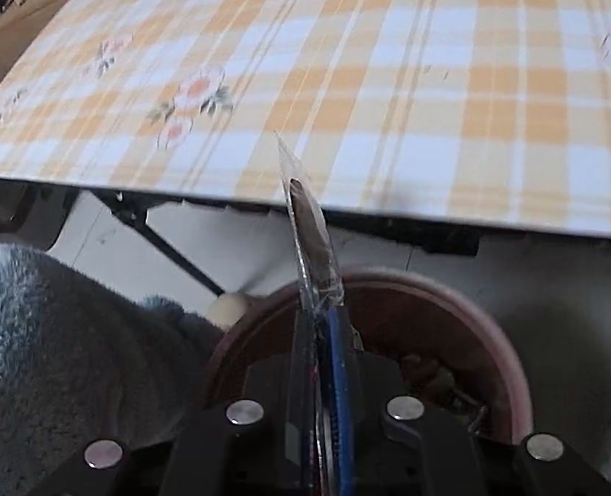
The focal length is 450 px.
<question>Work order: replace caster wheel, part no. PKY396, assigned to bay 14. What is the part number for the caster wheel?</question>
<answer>The part number is PKY396.</answer>
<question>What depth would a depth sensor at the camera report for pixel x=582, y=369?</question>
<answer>Approx. 52.5 centimeters.</answer>
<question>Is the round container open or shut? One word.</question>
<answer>Open</answer>
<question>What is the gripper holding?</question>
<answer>It is holding a crumpled piece of clear plastic, possibly a wrapper.</answer>
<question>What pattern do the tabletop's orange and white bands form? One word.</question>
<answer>Plaid</answer>
